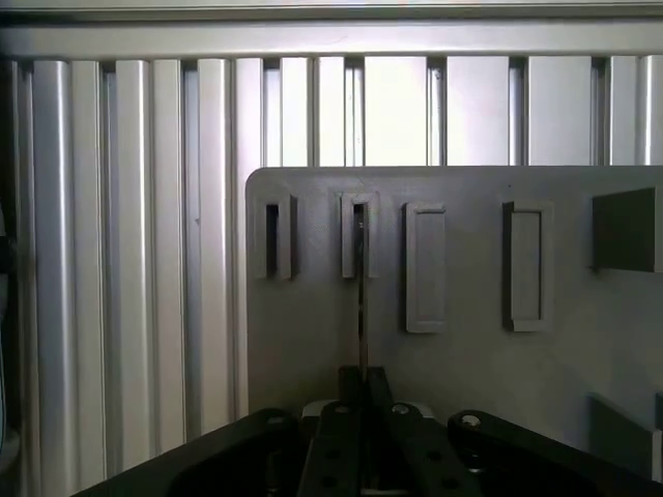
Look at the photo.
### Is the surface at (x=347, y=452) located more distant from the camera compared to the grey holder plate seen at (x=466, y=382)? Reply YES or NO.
NO

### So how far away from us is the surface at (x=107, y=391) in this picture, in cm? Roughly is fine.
20

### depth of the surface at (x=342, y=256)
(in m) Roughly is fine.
0.19

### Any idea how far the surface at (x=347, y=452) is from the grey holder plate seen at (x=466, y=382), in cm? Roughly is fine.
12

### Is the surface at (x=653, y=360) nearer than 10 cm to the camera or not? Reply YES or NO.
NO

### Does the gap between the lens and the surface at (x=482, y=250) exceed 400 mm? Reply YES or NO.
NO

